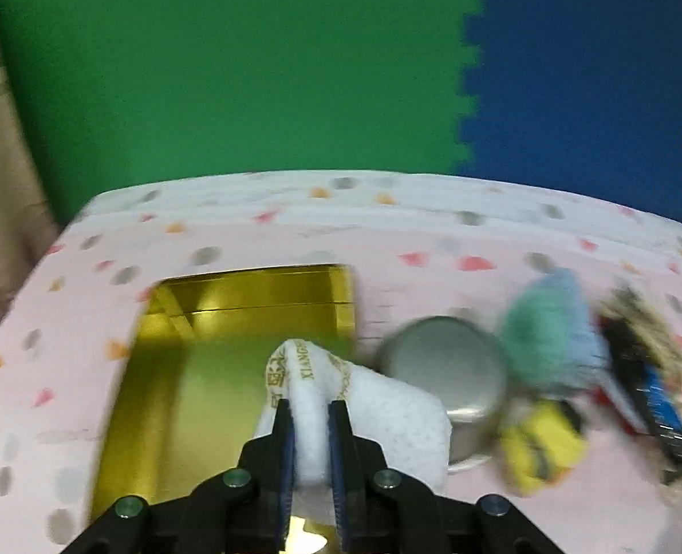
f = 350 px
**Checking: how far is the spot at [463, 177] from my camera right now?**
About 46.8 cm from the camera.

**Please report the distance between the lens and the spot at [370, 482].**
I'd say 7.3 cm.

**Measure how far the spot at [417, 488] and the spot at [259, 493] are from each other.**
My estimate is 3.8 cm.

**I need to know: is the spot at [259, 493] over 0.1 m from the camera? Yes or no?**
no

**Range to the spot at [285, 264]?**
Roughly 35.9 cm.

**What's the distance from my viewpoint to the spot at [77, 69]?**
Around 39.0 cm.

